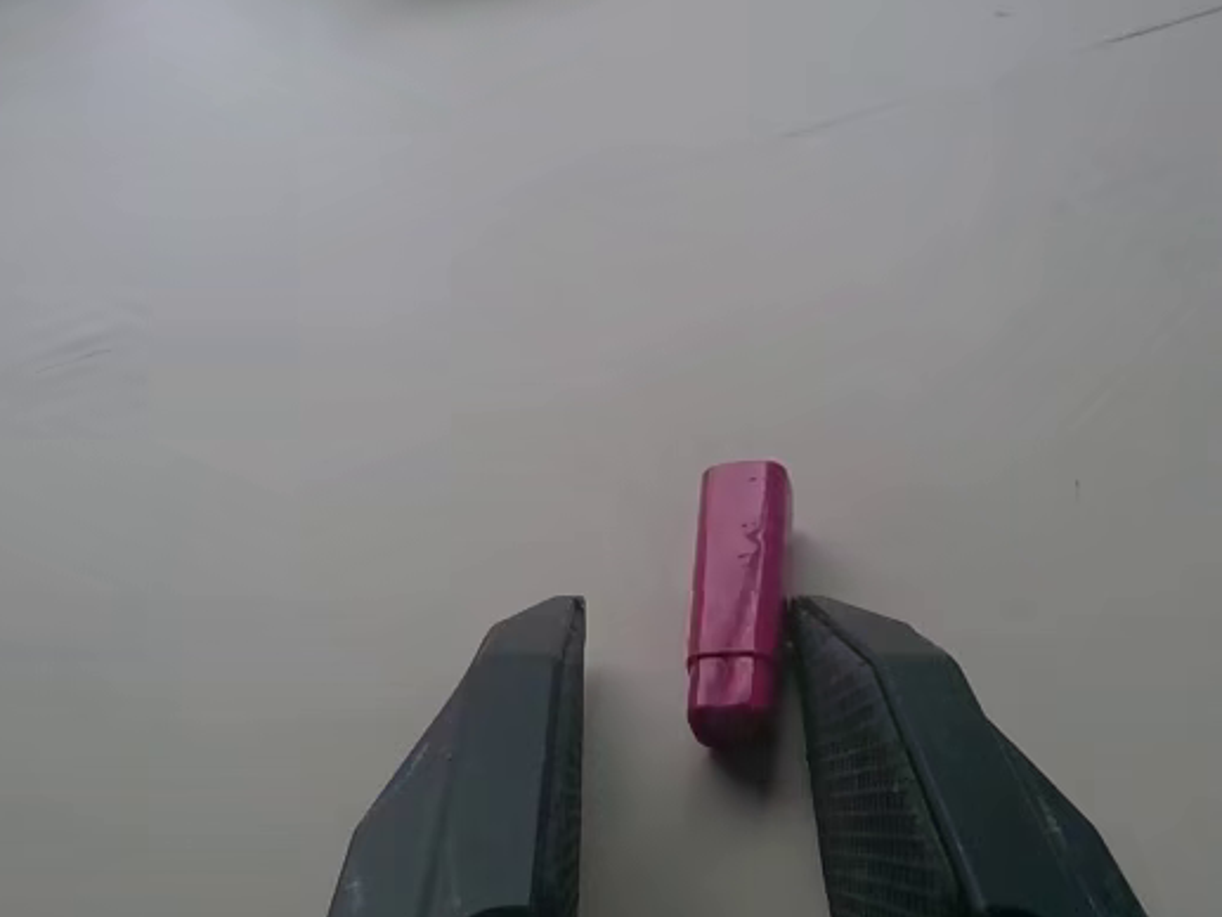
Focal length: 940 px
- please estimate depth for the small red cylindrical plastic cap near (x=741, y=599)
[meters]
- Approx. 0.102 meters
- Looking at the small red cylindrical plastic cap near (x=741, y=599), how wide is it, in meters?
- Approx. 0.010 meters
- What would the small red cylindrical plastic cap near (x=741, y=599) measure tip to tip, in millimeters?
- Approx. 34 millimeters
